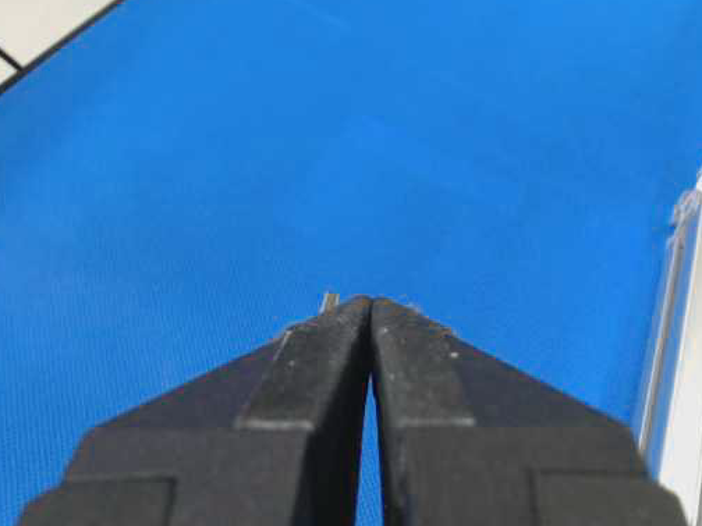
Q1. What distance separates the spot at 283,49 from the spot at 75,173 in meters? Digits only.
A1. 0.098

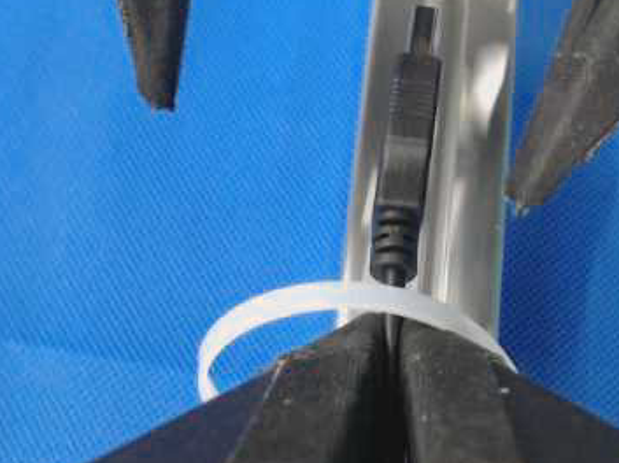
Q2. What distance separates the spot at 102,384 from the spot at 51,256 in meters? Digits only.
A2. 0.030

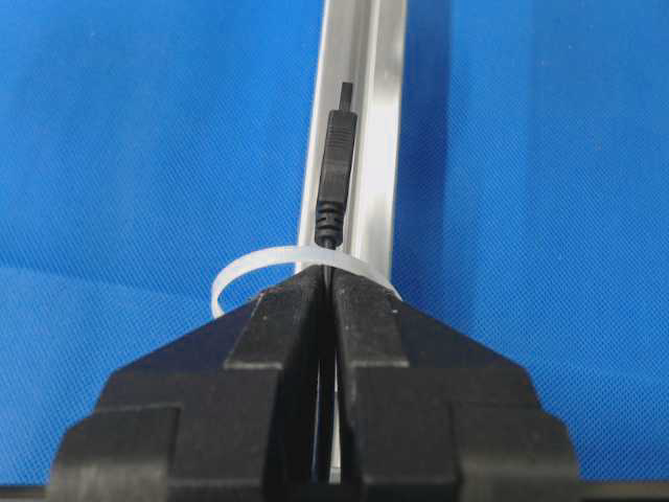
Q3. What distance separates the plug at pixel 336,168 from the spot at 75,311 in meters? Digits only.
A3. 0.109

